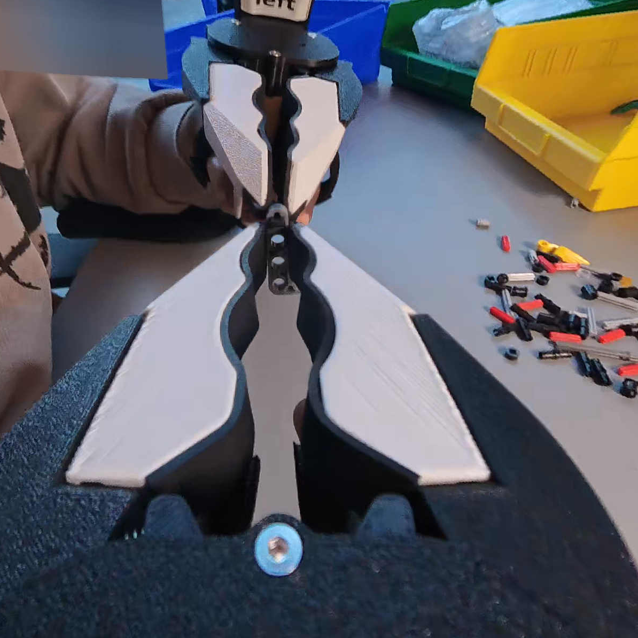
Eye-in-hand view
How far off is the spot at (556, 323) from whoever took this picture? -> approx. 0.28 metres
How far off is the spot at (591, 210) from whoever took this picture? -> approx. 0.37 metres
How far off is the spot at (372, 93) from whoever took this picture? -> approx. 0.60 metres
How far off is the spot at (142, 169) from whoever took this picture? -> approx. 0.33 metres
